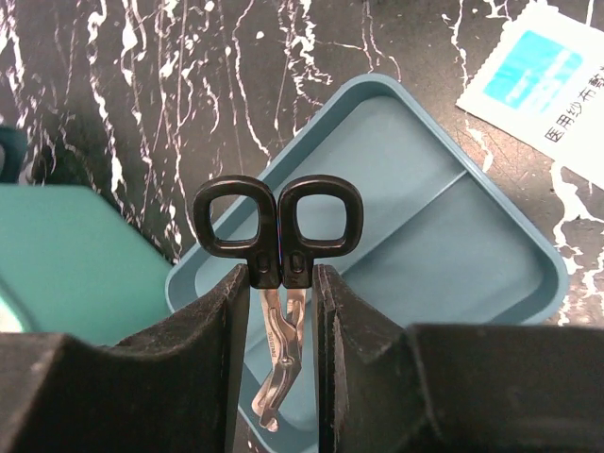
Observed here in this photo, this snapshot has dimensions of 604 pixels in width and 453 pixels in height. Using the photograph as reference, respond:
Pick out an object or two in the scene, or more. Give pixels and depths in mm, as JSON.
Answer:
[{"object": "scissors", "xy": [294, 266], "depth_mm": 145}, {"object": "blue tray", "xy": [453, 236], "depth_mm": 213}]

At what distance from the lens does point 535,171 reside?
0.194 metres

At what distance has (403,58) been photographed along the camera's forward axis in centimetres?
21.4

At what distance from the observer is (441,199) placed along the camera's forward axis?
21.3cm

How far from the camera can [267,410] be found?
0.180 meters

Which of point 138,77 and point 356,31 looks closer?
point 356,31

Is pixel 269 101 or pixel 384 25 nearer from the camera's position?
pixel 384 25

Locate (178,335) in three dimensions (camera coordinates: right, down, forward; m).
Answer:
(-0.026, 0.022, 0.077)

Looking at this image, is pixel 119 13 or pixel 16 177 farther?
pixel 16 177

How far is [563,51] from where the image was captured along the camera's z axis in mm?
183

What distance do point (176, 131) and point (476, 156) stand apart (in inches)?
8.36

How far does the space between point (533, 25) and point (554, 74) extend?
2.8cm

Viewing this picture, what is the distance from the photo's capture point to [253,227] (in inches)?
10.46

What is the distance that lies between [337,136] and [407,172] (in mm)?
49

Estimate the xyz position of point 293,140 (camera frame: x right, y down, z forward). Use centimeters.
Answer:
(-0.5, -5.2, 21.5)

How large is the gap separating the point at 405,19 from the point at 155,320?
25.6cm

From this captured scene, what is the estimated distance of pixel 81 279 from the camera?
0.222 metres

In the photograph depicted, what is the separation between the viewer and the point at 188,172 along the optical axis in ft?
0.936
